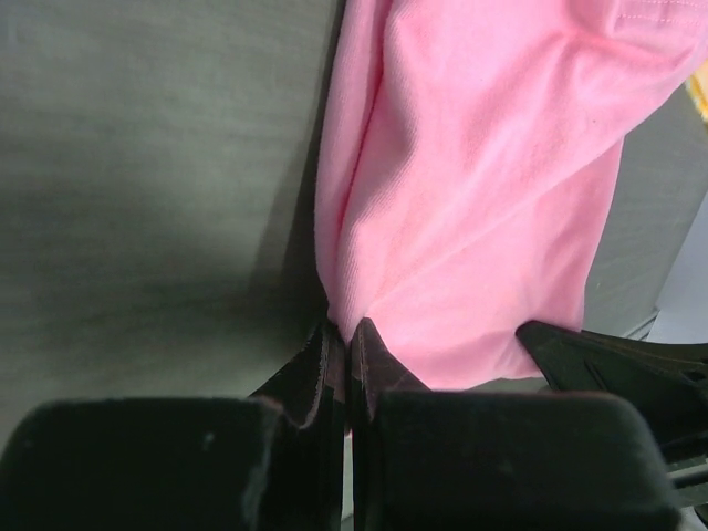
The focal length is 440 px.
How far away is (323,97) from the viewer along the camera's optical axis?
0.12m

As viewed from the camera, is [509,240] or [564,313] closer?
[509,240]

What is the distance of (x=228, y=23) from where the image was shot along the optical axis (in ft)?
0.31

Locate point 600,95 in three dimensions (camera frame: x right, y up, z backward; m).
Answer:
(0.110, 0.078, -0.194)

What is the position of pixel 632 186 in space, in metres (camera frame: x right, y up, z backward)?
(0.226, 0.066, -0.350)

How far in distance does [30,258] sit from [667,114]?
423 mm

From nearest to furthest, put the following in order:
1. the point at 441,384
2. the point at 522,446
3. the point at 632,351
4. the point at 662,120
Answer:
the point at 522,446 < the point at 441,384 < the point at 632,351 < the point at 662,120

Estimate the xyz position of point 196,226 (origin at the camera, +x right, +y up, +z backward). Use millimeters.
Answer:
(-40, 10, -108)

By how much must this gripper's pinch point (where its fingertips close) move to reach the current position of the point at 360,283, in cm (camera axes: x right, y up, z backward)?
(0.5, 1.3, 1.5)

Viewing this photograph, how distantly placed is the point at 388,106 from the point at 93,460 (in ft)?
0.39

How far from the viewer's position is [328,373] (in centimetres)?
9.0

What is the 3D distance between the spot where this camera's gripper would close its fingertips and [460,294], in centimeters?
6.2

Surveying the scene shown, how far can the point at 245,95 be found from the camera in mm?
104

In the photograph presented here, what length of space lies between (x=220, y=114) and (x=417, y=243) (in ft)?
0.26

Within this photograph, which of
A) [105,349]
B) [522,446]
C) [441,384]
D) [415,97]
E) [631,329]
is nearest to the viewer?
[522,446]

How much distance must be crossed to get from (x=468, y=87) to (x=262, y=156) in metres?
0.08

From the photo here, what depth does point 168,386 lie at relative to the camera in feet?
0.39

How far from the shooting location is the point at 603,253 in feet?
1.20

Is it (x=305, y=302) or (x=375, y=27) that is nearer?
(x=375, y=27)

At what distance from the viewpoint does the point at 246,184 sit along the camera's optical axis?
11.3cm

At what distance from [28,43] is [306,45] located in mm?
60

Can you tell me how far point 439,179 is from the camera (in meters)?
0.15

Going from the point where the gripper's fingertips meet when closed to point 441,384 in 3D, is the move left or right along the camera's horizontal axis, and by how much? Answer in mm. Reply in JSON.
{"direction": "right", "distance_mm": 43}

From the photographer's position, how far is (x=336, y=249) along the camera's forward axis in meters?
0.13

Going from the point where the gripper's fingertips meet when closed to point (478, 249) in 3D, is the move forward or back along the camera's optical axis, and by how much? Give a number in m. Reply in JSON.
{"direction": "forward", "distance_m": 0.035}

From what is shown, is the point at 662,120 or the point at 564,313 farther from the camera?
the point at 662,120

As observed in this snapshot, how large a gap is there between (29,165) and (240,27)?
2.07 inches
